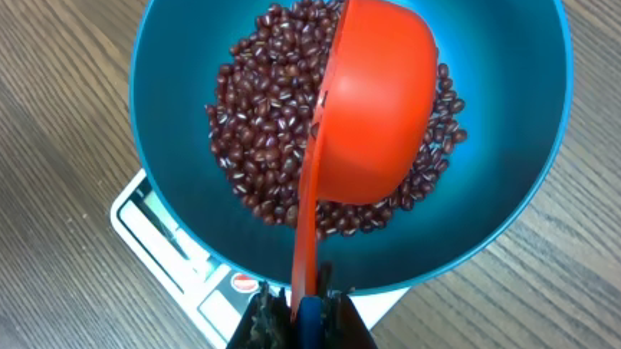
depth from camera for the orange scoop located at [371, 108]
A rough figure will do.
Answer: 0.13 m
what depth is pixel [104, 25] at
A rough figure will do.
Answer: 0.31 m
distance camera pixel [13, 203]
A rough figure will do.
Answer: 0.31 m
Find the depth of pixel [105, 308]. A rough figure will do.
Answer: 0.29 m
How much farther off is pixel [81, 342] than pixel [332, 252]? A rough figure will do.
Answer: 0.08 m
